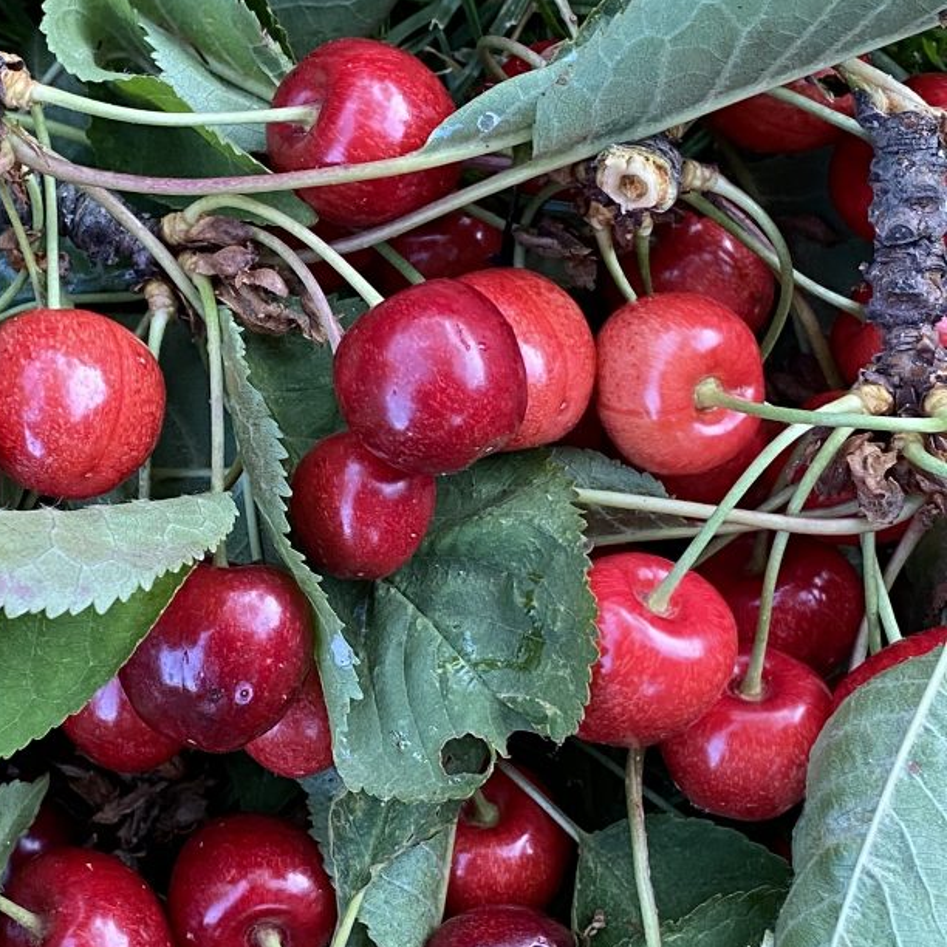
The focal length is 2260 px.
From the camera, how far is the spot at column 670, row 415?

27.4 cm

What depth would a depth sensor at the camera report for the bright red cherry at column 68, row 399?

24.8 cm

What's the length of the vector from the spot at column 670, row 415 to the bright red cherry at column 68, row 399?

7.5 cm

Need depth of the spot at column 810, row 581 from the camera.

29.6 cm

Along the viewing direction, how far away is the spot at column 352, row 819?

28.3 cm

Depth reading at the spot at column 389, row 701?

26.9 cm

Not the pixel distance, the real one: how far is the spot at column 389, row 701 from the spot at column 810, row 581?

6.3 cm

